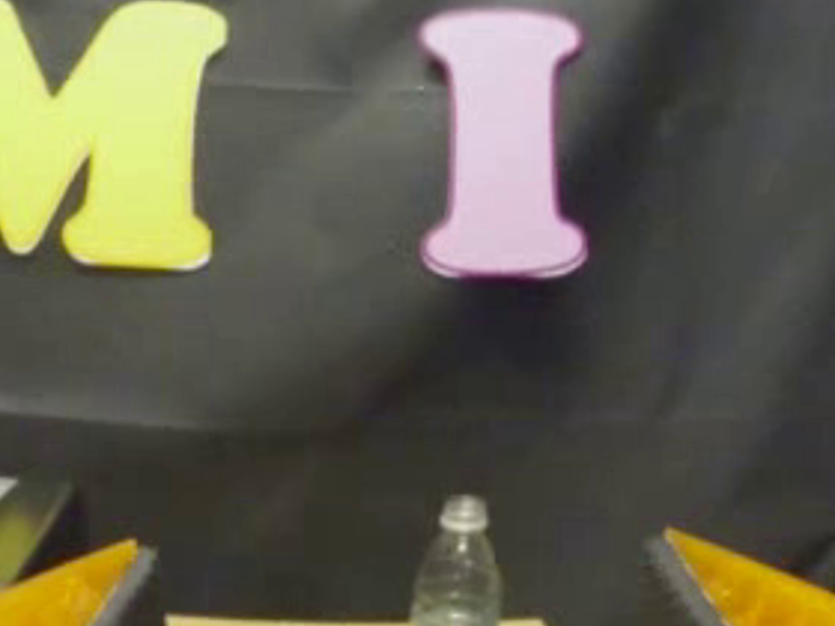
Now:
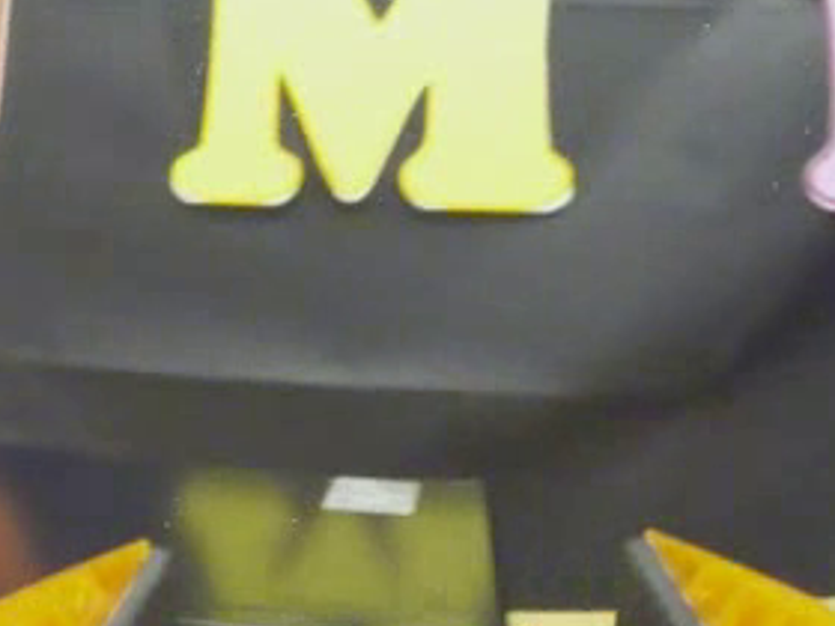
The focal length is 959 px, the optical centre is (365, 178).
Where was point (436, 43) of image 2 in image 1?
[100, 118]
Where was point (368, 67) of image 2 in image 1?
[41, 137]
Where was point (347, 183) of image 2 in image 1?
[18, 237]
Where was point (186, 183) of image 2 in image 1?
out of view
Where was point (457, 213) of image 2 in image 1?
[110, 267]
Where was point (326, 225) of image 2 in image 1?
[1, 272]
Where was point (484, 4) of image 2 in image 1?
[143, 85]
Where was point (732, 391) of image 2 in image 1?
[355, 432]
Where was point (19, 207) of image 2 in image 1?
out of view
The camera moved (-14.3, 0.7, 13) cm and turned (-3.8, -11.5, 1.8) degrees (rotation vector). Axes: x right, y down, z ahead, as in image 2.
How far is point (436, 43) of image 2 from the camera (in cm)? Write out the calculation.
Match in image 1: (100, 118)
Lens distortion: too large to triangulate
Depth ≈ 83.2 cm
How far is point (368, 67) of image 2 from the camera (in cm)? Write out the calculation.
Match in image 1: (41, 137)
Lens distortion: too large to triangulate
Depth ≈ 83.8 cm
